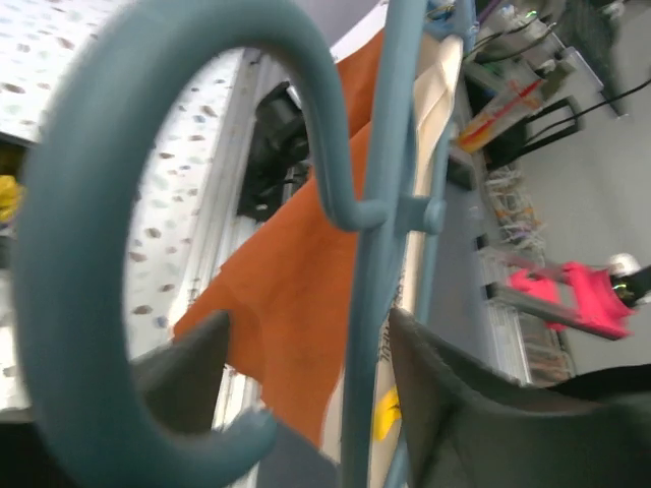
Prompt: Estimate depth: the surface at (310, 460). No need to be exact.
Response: approx. 46 cm

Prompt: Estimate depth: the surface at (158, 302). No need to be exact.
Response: approx. 46 cm

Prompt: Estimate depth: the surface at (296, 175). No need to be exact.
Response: approx. 63 cm

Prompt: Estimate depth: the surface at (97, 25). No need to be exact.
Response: approx. 60 cm

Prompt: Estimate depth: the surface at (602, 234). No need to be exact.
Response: approx. 214 cm

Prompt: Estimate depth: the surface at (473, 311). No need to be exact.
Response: approx. 74 cm

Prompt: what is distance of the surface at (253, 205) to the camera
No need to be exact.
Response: approx. 58 cm

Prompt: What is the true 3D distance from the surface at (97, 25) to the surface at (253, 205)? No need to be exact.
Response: approx. 37 cm

